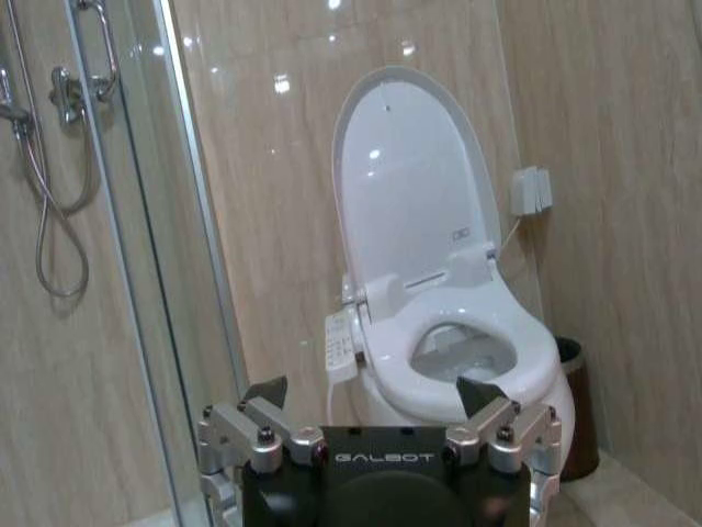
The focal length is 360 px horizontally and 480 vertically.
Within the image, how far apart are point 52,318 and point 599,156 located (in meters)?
1.641

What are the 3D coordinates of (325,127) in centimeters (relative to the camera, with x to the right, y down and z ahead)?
(-9.5, -34.6, 120.0)

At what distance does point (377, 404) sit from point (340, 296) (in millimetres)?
497

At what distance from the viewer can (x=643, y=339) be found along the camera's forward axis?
863 millimetres

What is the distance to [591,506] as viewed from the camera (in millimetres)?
940

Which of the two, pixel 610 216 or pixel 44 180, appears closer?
pixel 610 216

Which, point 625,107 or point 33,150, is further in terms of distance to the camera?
point 33,150

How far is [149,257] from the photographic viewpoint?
2.580 feet

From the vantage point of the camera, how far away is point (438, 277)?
36.57 inches

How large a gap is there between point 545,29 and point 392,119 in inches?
19.46

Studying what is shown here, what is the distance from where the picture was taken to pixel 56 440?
1.129 m

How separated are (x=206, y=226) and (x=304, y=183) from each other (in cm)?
33.0

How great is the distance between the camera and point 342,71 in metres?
1.205

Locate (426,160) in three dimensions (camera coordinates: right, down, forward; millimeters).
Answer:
(195, -210, 958)

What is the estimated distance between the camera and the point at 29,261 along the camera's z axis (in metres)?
1.127

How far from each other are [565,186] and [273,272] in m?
0.923

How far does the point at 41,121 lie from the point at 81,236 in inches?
11.69

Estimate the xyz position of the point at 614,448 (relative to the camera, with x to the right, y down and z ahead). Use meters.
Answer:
(0.762, 0.401, 1.025)

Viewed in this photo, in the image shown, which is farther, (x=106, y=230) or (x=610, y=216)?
(x=106, y=230)

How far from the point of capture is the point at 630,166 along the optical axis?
82.3 centimetres

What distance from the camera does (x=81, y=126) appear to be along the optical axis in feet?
3.720
